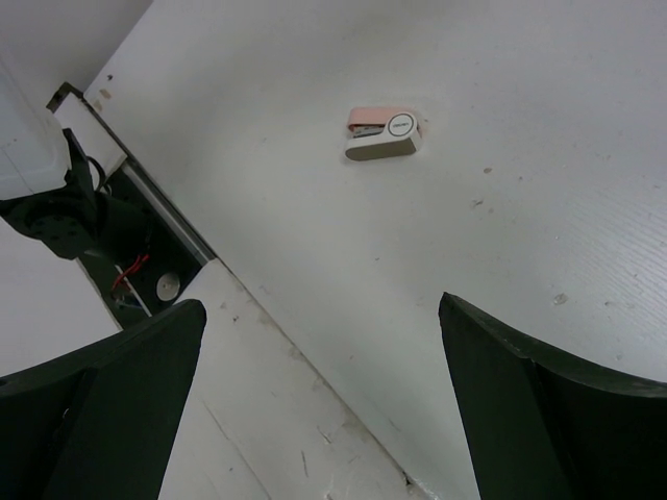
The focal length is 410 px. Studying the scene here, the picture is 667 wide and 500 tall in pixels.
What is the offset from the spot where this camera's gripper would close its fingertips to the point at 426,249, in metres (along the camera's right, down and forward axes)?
(0.076, -0.022, 0.170)

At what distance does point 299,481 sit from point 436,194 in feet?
0.807

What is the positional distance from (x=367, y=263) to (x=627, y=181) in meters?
0.190

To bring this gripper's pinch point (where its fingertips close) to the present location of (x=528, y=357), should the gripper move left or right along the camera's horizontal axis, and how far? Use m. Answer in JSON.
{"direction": "right", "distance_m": 0.046}

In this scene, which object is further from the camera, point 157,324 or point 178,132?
point 178,132

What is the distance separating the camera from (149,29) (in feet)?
1.810

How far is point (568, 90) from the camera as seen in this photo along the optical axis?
305 millimetres

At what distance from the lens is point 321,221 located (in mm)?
364

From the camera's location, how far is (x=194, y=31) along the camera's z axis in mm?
509

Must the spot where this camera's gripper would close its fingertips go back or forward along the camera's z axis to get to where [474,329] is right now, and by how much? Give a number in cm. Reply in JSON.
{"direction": "back", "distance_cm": 3.8}

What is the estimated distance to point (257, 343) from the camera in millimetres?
358

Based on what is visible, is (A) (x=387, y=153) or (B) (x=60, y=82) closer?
(A) (x=387, y=153)

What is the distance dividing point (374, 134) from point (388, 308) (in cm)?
14.3

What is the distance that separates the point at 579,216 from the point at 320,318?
206mm

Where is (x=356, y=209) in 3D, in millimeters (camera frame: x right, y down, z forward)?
(18, -37, 353)

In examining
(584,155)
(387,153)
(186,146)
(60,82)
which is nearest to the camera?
(584,155)

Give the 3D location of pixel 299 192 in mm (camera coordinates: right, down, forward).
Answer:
(-33, -56, 382)

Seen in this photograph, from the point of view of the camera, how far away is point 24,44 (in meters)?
0.536

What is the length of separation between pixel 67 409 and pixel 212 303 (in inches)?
12.70

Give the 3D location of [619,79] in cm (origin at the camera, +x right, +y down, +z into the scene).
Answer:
(20.4, -12.5, 29.2)

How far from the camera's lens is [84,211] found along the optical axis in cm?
35.1

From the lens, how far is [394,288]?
0.322 m

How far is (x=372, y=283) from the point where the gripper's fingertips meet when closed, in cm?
18.5

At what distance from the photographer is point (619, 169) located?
27.8 centimetres

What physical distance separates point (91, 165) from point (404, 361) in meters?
0.465

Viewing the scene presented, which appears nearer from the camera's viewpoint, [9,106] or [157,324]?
[157,324]

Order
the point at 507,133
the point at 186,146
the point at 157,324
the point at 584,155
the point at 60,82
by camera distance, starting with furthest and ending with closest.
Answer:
the point at 60,82
the point at 186,146
the point at 507,133
the point at 584,155
the point at 157,324
